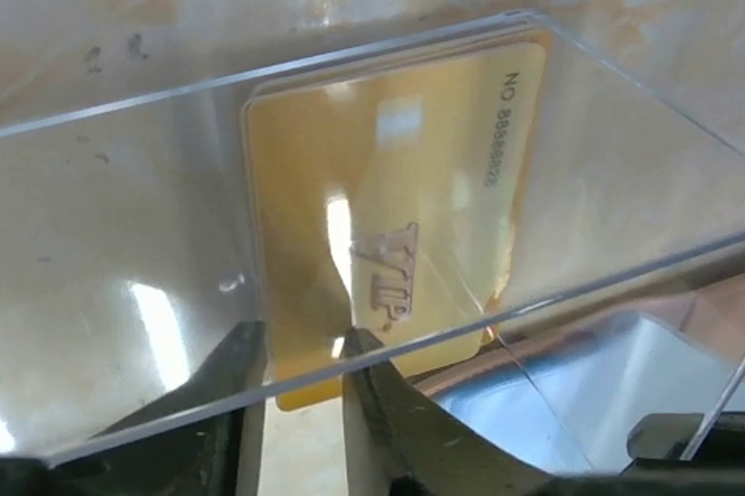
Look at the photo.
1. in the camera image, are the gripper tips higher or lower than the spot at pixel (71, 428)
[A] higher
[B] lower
A
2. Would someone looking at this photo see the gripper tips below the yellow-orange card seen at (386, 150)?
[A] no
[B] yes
B
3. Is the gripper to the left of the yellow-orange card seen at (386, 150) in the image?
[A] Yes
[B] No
A
